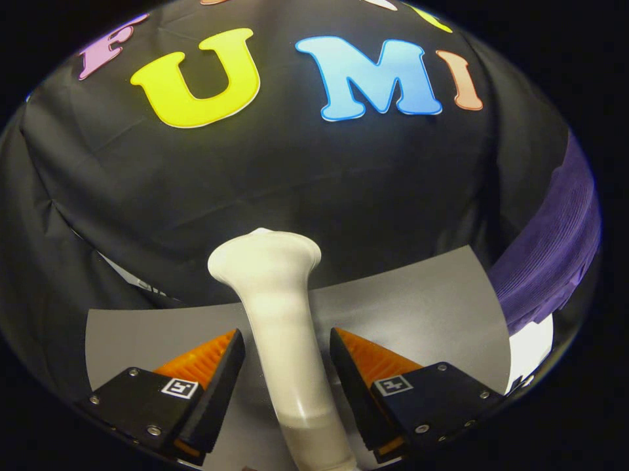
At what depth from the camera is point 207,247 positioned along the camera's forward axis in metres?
0.62

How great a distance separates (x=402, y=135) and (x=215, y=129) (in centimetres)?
49.9

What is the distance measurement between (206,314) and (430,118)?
71.0 centimetres

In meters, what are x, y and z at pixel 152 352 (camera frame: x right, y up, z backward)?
(-0.159, -0.138, -0.139)

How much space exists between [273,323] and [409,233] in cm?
77.4

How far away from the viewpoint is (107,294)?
438 mm

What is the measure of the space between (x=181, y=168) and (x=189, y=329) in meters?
0.49

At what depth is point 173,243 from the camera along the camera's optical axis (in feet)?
1.87

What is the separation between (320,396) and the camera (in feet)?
0.31

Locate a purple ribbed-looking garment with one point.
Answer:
(554, 248)

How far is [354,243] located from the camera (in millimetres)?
752

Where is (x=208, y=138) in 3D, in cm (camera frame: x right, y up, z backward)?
(-25.4, 28.5, -43.7)

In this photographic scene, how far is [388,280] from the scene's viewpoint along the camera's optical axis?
18.6 centimetres

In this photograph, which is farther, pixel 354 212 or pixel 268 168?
pixel 354 212

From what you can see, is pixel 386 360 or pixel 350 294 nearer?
pixel 386 360

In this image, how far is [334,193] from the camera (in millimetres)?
627

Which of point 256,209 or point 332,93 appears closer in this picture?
point 332,93

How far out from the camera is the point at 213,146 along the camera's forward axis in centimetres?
45.9

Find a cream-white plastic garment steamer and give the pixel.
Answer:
(278, 314)
